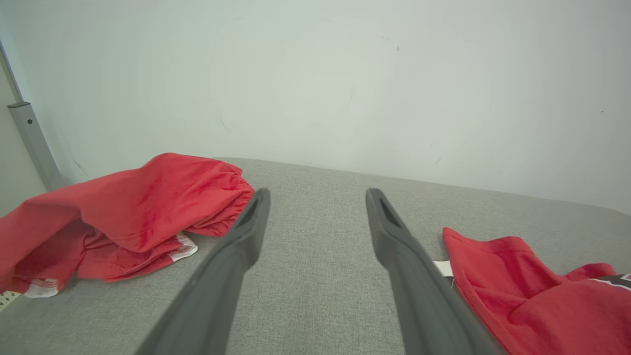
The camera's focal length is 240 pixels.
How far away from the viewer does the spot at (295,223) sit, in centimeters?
It's about 31.2 centimeters away.
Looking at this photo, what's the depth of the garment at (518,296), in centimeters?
24.1 centimeters, roughly.
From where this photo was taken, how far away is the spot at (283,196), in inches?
Approximately 14.3 inches.
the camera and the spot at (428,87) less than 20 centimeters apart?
nope
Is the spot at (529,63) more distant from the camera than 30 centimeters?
yep
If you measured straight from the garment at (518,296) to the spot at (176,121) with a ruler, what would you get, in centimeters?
Around 72.3 centimeters.
